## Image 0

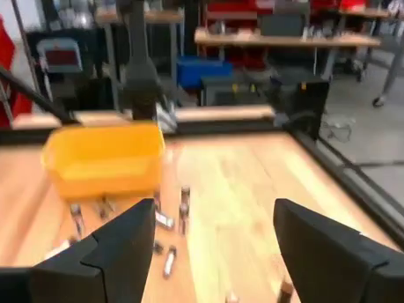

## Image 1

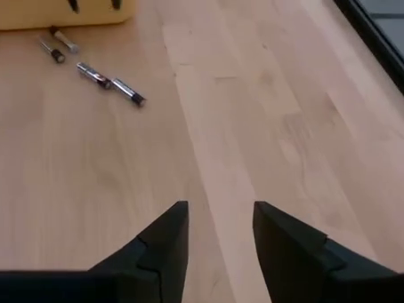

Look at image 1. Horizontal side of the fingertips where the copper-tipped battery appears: left
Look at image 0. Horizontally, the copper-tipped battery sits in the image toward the right.
